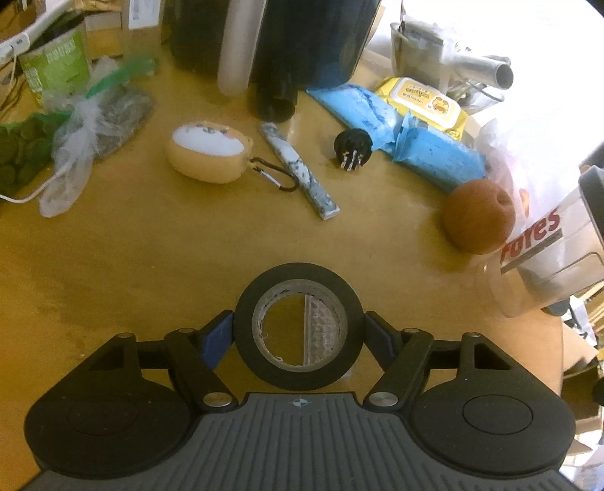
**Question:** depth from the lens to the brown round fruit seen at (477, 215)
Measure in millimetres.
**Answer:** 223 mm

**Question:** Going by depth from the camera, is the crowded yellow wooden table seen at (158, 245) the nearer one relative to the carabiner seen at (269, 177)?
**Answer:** yes

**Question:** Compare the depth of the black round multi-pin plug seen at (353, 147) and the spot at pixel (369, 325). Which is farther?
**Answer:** the black round multi-pin plug seen at (353, 147)

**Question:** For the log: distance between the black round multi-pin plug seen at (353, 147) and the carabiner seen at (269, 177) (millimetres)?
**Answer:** 90 mm

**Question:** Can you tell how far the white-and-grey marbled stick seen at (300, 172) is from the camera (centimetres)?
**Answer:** 23.8 cm

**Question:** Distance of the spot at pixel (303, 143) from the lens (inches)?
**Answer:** 10.6 in

